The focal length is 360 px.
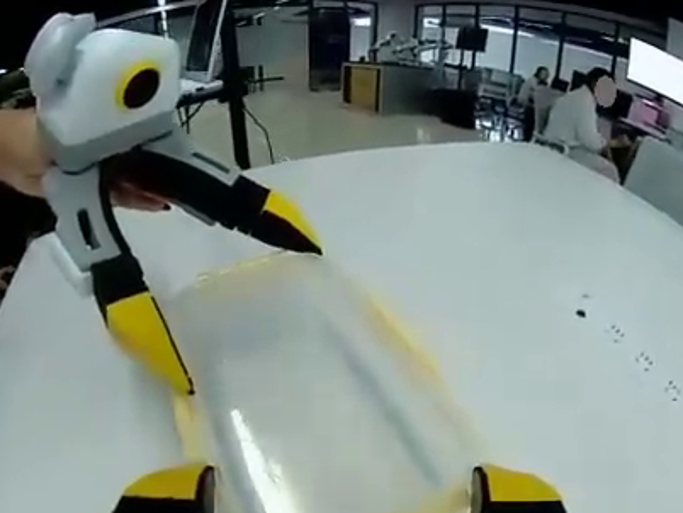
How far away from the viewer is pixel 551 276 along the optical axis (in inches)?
13.36

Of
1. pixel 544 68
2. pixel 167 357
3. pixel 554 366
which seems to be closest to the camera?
pixel 167 357

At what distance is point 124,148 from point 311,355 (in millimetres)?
163

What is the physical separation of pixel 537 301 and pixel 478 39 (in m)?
4.85

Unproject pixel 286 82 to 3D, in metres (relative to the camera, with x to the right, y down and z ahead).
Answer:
(-0.949, -3.085, 5.720)

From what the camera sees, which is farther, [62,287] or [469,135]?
[469,135]

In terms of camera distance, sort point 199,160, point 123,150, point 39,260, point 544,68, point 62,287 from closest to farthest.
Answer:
point 123,150 < point 199,160 < point 62,287 < point 39,260 < point 544,68

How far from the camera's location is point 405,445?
0.16 m

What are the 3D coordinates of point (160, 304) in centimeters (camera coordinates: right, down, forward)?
(-16.4, 4.0, 29.3)

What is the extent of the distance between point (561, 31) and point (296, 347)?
19.962ft

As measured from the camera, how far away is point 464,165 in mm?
635

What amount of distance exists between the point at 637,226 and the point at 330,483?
668 mm

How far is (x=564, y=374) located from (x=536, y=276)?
134 millimetres

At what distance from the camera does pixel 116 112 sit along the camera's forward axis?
139 millimetres

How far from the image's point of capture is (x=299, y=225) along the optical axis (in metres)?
0.22

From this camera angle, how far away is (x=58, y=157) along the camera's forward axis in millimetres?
134

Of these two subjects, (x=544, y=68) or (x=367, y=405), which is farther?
(x=544, y=68)

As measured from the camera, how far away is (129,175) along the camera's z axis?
0.625ft

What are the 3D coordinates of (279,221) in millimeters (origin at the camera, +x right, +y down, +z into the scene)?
(-37, -21, 213)

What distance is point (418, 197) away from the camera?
489 mm

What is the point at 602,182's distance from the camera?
0.68m

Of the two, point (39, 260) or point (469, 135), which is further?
point (469, 135)

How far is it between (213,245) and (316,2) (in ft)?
21.71
